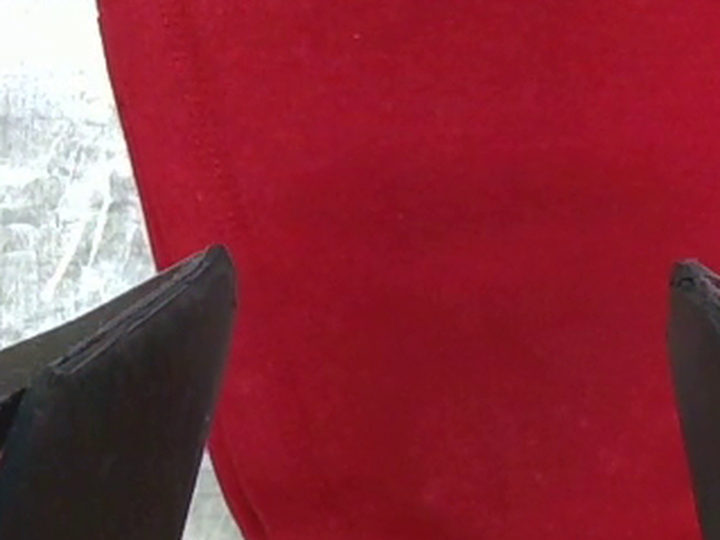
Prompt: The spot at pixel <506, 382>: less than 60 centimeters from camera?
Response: Yes.

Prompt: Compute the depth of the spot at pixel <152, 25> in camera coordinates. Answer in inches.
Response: ~10.3 inches.

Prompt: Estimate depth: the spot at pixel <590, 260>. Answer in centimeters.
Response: ~28.2 centimeters.

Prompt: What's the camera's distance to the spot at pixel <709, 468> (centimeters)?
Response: ~12.0 centimeters.

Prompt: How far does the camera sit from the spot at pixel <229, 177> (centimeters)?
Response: ~26.9 centimeters.

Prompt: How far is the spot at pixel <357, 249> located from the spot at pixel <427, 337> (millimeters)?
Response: ~36 millimeters.

